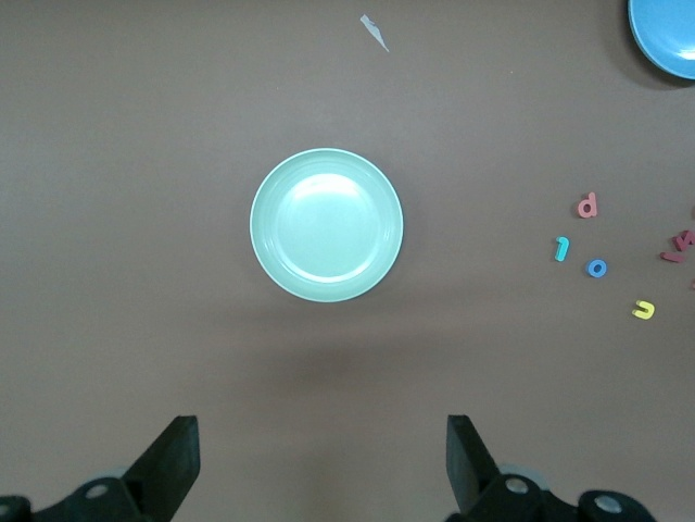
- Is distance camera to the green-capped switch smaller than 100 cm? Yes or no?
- Not in frame
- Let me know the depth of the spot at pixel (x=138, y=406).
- About 59.8 cm
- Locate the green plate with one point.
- (x=327, y=225)
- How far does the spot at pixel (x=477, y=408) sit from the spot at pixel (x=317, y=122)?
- About 45.6 cm
